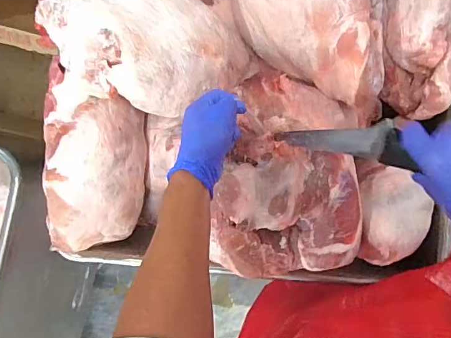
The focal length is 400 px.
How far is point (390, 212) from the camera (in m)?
0.56
